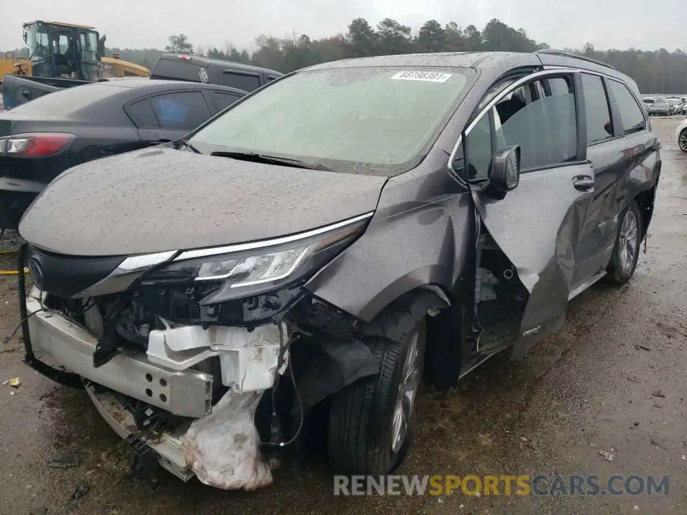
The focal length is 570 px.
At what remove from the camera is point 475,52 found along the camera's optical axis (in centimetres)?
327

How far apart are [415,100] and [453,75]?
266 mm

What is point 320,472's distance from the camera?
8.14 feet

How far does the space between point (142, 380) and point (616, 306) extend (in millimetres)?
4037

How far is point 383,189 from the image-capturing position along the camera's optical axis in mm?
2248

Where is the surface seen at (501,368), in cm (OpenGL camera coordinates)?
(99, -70, -359)

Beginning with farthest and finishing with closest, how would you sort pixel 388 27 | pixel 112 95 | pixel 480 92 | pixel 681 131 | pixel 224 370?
1. pixel 388 27
2. pixel 681 131
3. pixel 112 95
4. pixel 480 92
5. pixel 224 370

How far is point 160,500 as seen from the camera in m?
2.29

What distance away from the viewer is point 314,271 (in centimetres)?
195

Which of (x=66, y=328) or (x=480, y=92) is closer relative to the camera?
(x=66, y=328)

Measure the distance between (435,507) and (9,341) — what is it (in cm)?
284

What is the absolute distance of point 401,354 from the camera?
225 centimetres

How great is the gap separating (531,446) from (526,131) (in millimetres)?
1658

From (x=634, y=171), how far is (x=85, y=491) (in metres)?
4.28

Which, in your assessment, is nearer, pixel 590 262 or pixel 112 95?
pixel 590 262

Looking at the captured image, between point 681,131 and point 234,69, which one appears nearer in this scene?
point 234,69

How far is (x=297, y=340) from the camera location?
6.86 feet

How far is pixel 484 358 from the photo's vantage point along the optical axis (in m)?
3.07

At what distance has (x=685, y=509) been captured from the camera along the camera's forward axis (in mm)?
2412

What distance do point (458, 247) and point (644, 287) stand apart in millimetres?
3495

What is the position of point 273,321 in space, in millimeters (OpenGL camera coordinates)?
(-230, -211, -1882)

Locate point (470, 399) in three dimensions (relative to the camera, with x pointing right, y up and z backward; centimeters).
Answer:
(72, -80, -322)

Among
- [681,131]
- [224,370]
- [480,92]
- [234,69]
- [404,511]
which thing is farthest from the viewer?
[681,131]
